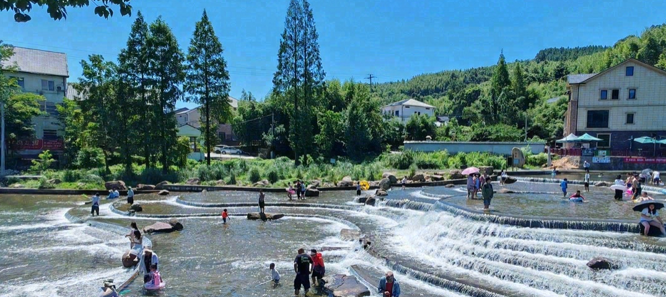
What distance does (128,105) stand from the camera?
47.8m

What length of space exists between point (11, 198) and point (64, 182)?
4.97 metres

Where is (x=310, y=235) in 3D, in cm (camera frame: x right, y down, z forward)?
(-102, 424, 2276)

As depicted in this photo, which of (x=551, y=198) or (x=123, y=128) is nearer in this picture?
(x=551, y=198)

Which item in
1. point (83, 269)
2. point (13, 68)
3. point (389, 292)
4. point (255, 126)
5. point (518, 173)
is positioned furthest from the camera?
point (255, 126)

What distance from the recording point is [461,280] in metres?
14.8

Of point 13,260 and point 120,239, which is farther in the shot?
point 120,239

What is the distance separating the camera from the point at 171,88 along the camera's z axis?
161ft

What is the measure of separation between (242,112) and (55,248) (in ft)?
178

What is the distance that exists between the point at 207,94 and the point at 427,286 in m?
41.7

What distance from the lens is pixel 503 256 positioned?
16443mm

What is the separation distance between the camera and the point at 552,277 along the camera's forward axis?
553 inches

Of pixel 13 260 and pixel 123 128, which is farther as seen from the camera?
pixel 123 128

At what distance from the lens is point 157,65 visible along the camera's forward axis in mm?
48259

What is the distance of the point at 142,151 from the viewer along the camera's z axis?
5016 centimetres

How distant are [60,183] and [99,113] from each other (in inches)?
325

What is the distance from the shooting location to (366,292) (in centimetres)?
1439

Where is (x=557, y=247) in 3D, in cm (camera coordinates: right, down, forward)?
(818, 360, 1618)

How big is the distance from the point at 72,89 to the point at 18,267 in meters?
57.0

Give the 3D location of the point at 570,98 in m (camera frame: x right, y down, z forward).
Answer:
(29.08, -6.05, 55.19)

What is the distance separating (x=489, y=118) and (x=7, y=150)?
62133 millimetres

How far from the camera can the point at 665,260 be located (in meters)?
13.6

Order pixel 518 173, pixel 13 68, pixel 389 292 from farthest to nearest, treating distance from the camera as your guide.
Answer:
pixel 13 68, pixel 518 173, pixel 389 292
